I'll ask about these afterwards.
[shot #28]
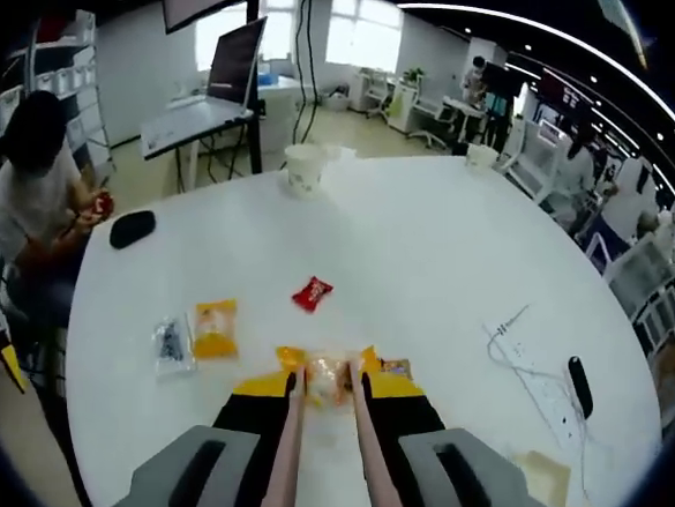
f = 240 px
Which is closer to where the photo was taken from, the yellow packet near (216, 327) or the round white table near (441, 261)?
The yellow packet is closest.
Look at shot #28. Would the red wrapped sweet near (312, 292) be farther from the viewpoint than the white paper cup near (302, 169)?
nope
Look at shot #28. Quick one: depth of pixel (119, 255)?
Pixel (119, 255) sits about 289 millimeters away.
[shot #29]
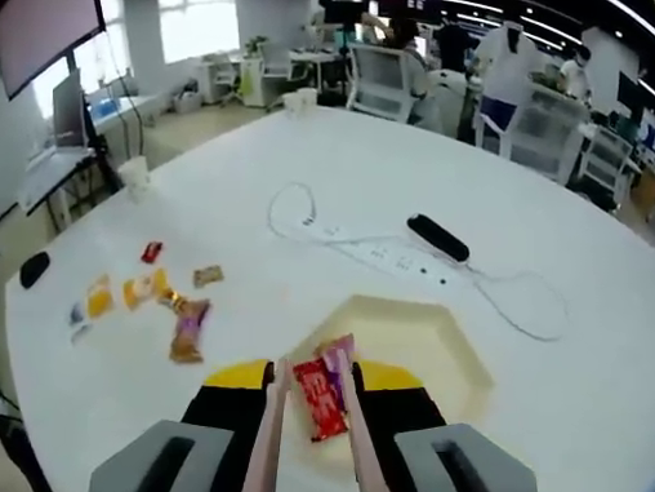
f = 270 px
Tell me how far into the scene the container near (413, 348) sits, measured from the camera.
Roughly 286 millimeters.
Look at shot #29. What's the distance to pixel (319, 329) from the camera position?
279 millimeters or so.
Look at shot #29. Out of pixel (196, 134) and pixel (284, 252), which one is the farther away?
My answer is pixel (196, 134).
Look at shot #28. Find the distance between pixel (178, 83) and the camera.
That's 2543 millimeters.
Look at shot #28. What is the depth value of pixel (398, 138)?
It's roughly 3169 millimeters from the lens.
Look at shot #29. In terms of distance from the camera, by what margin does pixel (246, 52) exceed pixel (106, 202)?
Close to 2669 millimeters.
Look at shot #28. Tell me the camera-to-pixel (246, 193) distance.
Roughly 431 millimeters from the viewpoint.
